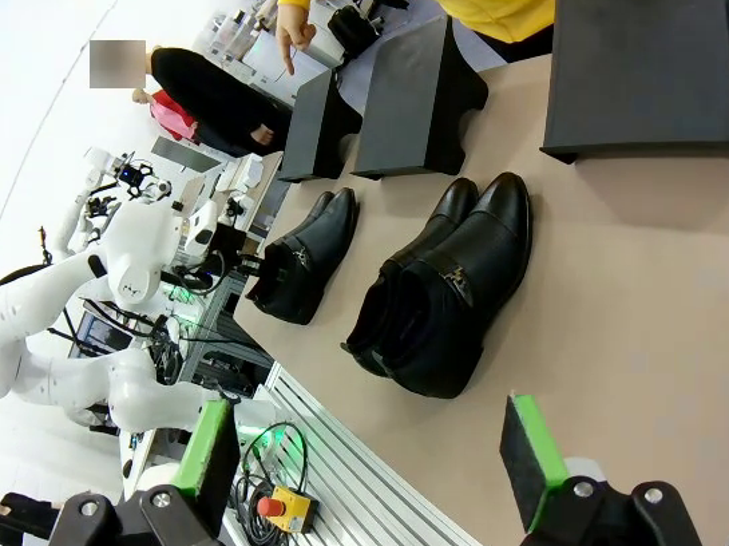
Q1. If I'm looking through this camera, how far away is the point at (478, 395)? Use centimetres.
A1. 49.5 centimetres

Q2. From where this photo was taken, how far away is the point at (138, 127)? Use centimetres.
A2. 442.0 centimetres

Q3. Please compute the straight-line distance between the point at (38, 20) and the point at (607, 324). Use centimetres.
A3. 530.5 centimetres

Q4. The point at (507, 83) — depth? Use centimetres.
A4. 66.3 centimetres

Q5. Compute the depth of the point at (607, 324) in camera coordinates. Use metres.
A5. 0.400 metres

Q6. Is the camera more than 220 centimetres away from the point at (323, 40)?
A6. yes

